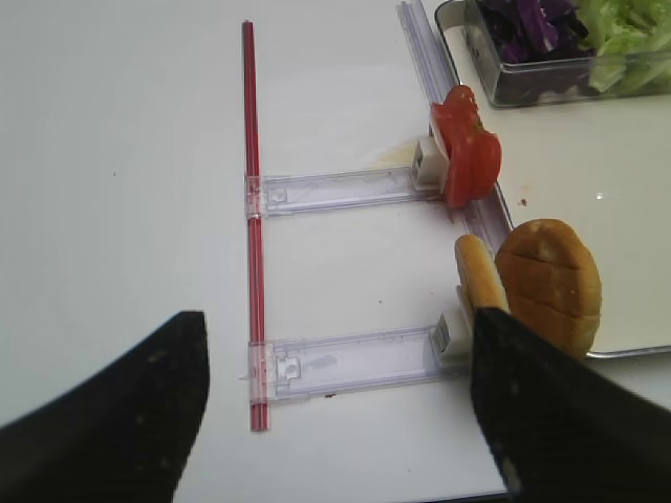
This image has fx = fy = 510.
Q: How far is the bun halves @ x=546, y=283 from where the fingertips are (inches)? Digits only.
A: 7.9
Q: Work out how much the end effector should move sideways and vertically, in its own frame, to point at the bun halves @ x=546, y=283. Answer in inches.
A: 4.6 right / 2.5 down
